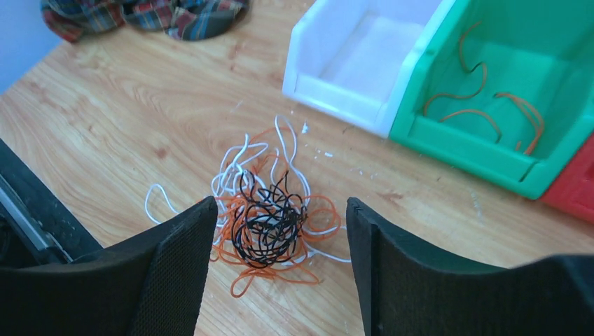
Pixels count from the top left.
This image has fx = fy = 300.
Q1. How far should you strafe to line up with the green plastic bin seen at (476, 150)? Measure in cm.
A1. right 14.9

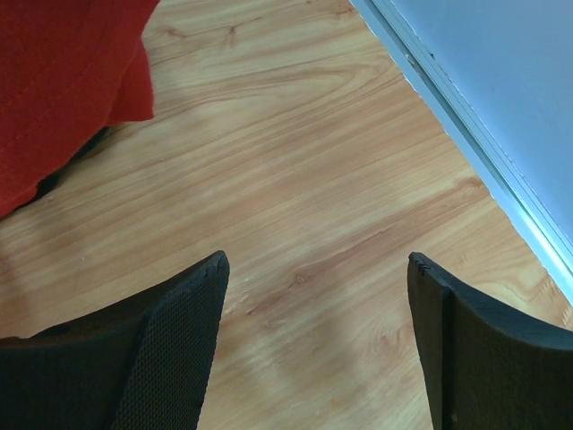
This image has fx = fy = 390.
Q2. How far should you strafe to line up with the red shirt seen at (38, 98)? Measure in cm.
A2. left 5.9

